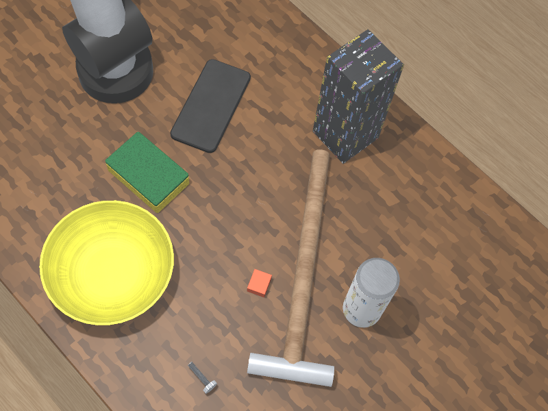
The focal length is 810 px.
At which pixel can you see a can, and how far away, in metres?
(370, 292), 0.965 metres

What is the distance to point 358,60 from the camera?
3.368ft

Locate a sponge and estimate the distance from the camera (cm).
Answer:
(147, 172), 112.9 cm

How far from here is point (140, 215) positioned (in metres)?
1.097

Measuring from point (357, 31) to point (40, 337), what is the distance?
3.893 feet

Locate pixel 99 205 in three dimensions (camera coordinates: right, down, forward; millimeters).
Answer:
(-236, 0, 1092)

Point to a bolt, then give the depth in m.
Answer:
[203, 378], 1.034 m

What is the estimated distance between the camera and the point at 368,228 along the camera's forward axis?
1145 millimetres

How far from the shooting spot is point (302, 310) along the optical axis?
1.064 m

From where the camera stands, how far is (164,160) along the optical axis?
1138mm

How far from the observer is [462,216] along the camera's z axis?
116.0cm

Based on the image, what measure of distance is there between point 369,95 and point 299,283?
0.266 m

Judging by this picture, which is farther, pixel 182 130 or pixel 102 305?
pixel 182 130

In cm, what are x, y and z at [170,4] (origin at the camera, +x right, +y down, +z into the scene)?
(-16.6, -32.1, 128.6)

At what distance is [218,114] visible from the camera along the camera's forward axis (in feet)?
3.933

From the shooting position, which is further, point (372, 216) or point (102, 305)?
point (372, 216)

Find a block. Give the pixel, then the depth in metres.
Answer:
(259, 283), 1.087 metres

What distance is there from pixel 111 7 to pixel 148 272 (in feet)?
1.173

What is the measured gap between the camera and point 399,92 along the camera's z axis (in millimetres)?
2199

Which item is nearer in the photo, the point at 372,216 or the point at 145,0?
the point at 372,216

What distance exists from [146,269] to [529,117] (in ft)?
4.698
